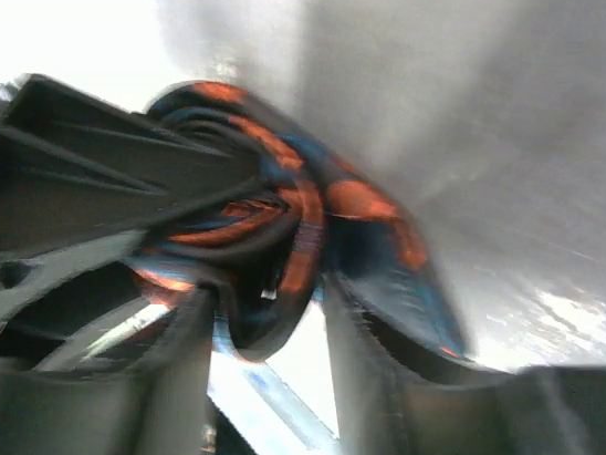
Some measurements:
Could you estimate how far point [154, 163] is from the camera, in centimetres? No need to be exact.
13 centimetres
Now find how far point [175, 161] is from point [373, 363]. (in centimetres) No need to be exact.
9 centimetres
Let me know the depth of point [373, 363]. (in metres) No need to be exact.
0.07 metres
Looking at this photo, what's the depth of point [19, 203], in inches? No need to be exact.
4 inches
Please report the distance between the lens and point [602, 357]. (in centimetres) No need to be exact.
10 centimetres
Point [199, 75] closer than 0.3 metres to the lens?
Yes
